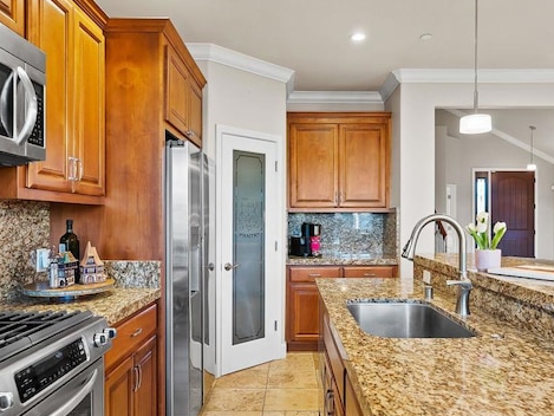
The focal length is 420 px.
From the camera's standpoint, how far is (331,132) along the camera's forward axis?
4403mm

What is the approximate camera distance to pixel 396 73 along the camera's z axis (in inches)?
158

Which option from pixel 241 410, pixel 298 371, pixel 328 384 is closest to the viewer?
pixel 328 384

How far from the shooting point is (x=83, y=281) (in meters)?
2.12

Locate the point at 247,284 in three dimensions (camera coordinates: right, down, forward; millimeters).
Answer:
(-258, 670, 3714)

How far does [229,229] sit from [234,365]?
1.15 metres

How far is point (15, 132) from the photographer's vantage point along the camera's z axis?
1.50 meters

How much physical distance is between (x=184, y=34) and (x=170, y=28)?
0.89 metres

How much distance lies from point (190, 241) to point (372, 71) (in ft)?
8.48

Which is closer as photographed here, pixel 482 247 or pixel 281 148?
pixel 482 247

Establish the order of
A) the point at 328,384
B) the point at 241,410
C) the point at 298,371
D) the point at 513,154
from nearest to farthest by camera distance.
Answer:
the point at 328,384
the point at 241,410
the point at 298,371
the point at 513,154

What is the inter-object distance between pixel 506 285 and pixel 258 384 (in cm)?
229

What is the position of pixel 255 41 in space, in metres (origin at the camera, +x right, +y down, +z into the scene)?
(-0.17, -1.31, 3.40)

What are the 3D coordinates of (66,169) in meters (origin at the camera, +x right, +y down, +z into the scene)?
(-0.96, -0.17, 1.98)

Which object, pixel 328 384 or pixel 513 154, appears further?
pixel 513 154

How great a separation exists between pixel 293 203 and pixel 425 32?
1981mm

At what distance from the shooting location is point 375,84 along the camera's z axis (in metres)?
4.43

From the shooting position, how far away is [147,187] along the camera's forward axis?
7.77ft

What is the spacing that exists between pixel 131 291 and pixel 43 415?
100 centimetres

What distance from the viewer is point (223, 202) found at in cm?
357

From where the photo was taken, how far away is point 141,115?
7.85 ft

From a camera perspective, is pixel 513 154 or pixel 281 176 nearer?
pixel 281 176

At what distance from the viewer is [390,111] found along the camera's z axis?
4.43 metres
